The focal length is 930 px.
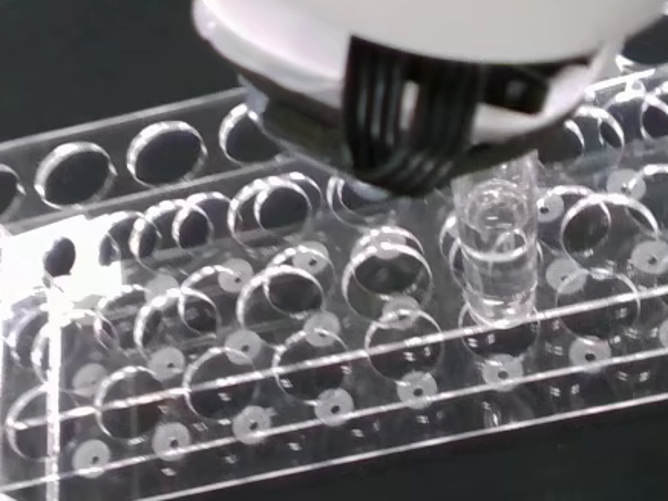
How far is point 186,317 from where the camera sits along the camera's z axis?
11.04 inches

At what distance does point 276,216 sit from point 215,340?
46 mm

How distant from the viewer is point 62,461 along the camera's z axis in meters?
0.27

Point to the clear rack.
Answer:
(284, 360)

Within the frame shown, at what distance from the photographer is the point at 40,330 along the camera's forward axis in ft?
0.92

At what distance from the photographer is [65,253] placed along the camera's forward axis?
28.8 cm

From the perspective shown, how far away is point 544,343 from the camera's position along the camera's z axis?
259 mm

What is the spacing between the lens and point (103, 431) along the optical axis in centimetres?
26.9

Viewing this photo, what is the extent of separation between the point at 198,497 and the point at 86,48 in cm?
18.2

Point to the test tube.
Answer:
(498, 244)

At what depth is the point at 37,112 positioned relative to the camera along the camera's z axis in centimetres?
34.4

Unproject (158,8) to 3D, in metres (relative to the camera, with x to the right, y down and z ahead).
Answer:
(-0.066, -0.091, 0.358)

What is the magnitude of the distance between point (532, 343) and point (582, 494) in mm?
42

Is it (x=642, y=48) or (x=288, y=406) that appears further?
(x=642, y=48)

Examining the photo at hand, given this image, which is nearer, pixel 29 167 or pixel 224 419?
pixel 29 167

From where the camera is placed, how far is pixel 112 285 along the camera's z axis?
0.934 ft

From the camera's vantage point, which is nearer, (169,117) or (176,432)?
(169,117)

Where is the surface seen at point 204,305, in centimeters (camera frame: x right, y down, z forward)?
(-3.9, 1.7, 28.1)
